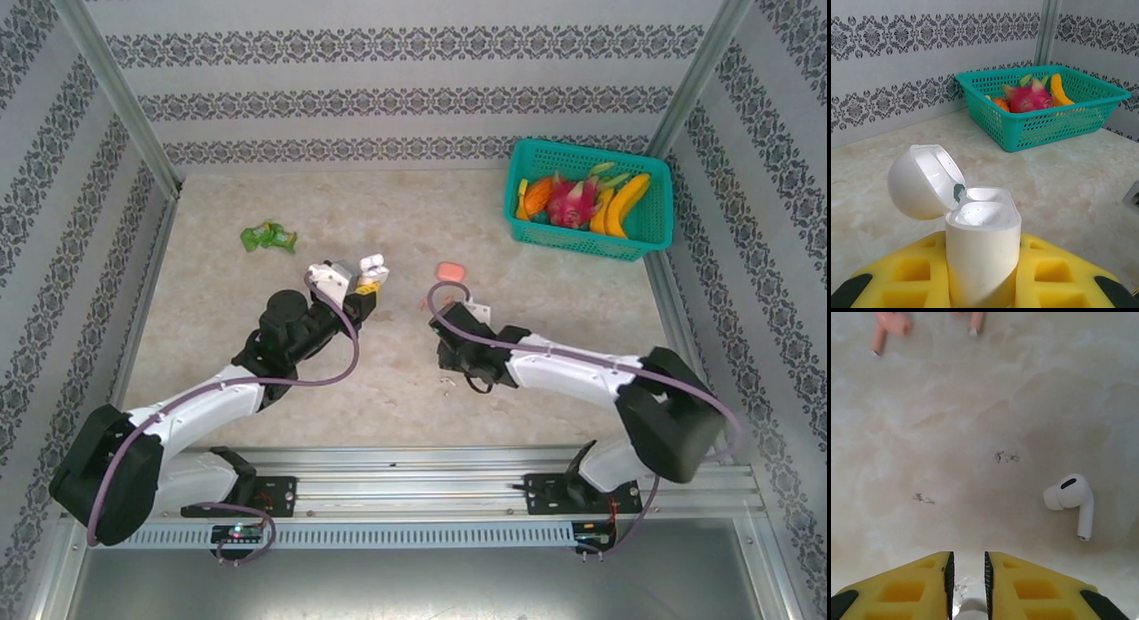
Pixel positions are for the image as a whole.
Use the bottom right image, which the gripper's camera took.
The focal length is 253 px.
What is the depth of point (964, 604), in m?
0.140
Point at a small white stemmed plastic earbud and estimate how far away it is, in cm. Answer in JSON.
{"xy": [1071, 498], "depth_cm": 11.8}
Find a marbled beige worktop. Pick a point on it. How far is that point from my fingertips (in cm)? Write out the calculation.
Where the fingertips would meet: pixel (970, 563), depth ≈ 9.3 cm
Marbled beige worktop: pixel (859, 473), depth ≈ 16.1 cm
Forward = object depth - fingertip depth = 16.1 - 9.3 = 6.8 cm
Right of the fingertips ≈ -7.0 cm
Down from the fingertips ≈ -3.2 cm
Straight-line distance = sqrt(forward^2 + right^2 + down^2) = sqrt(6.8^2 + (-7.0)^2 + (-3.2)^2) = 10.3 cm
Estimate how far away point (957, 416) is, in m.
0.147
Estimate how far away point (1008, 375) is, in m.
0.140
